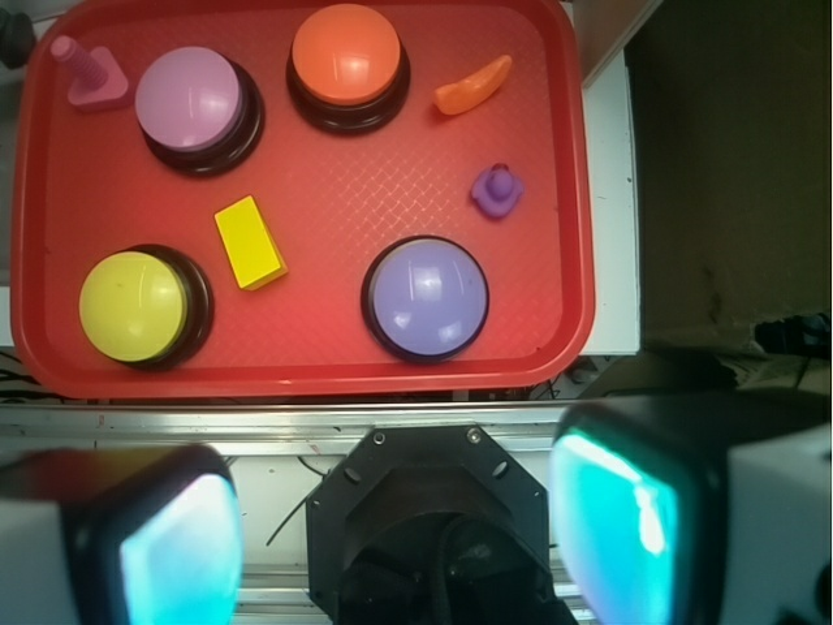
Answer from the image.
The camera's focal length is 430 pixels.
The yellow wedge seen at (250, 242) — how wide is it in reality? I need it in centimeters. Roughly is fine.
Maybe 3 cm.

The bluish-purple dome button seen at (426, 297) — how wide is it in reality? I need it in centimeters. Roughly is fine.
Maybe 8 cm.

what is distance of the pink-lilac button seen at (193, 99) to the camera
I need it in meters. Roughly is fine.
The pink-lilac button seen at (193, 99) sits about 0.27 m away.

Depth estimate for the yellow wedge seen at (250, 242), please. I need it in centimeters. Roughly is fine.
Roughly 28 cm.

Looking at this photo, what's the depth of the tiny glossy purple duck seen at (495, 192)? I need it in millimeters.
Its depth is about 283 mm.

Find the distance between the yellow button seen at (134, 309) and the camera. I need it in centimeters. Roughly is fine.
26 cm from the camera.

